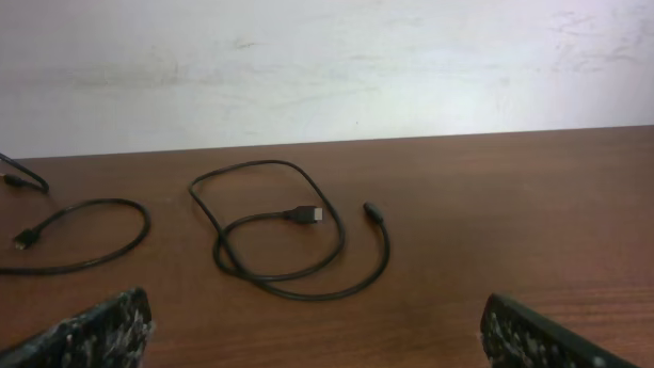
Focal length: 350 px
[INFO] viewer distance to the surface at <496, 166>: 54.8 centimetres
[INFO] sensor-to-surface at <466, 320> distance: 29.9 centimetres
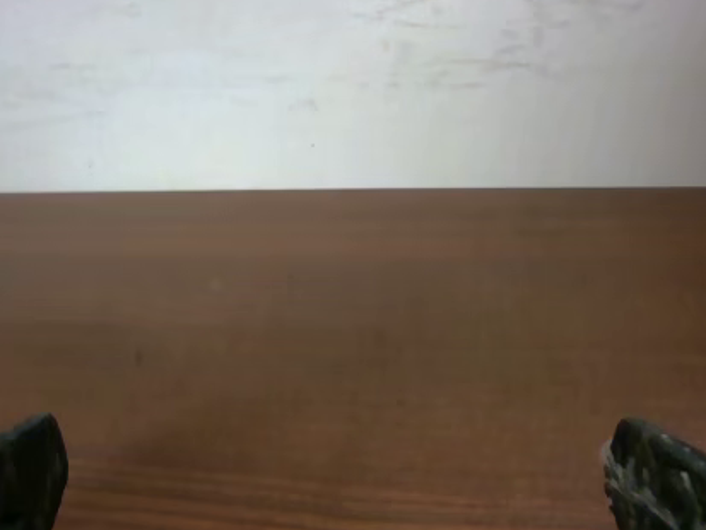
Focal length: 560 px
[INFO] viewer distance to the surface at <202, 286>: 46.9 centimetres
[INFO] sensor-to-surface at <72, 257> distance: 52.2 centimetres
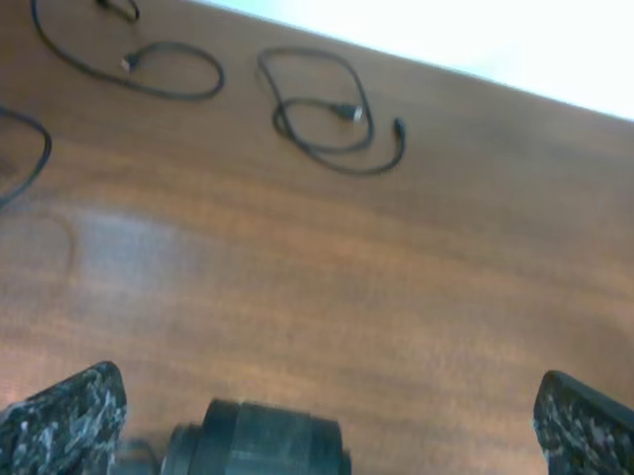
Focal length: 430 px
[INFO] viewer distance to the surface at <543, 345>: 45.5 centimetres
[INFO] sensor-to-surface at <112, 33> distance: 66.8 centimetres
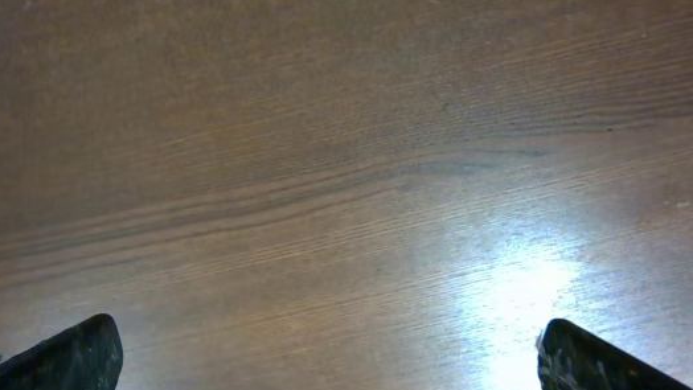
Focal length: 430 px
[INFO] viewer distance to the surface at <238, 343>: 31.7 centimetres
[INFO] sensor-to-surface at <1, 93> distance: 26.0 centimetres
